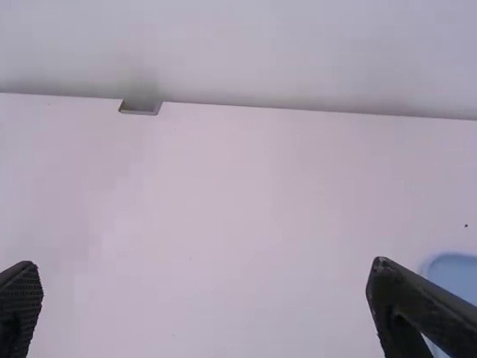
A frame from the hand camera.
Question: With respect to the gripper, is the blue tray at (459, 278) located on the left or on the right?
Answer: Right

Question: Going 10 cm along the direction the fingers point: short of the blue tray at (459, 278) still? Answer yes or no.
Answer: Yes

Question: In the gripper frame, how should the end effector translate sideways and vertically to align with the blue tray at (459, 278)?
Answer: Right by 24.2 cm, down by 17.1 cm

